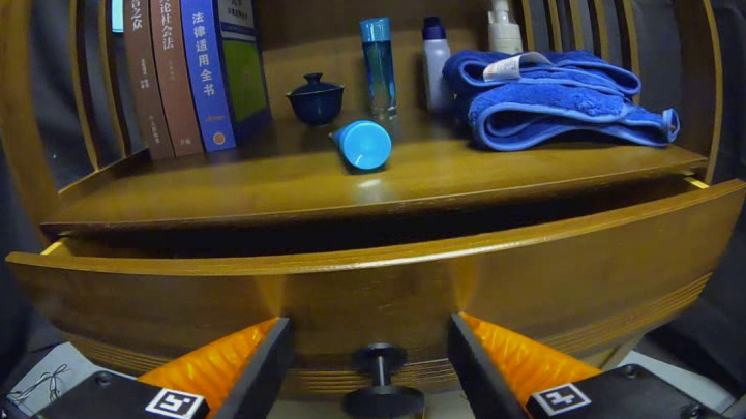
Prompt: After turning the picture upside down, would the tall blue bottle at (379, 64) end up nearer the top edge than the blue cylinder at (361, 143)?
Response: no

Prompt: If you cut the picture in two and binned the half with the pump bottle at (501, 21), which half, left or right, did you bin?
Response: right

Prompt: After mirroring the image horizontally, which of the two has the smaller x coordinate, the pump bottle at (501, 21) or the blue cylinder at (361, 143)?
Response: the pump bottle

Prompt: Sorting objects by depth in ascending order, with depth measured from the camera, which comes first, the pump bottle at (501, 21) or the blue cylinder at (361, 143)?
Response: the blue cylinder

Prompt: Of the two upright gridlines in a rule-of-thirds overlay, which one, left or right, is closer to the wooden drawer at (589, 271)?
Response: right

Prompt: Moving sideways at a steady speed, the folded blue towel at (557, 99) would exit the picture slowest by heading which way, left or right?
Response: left

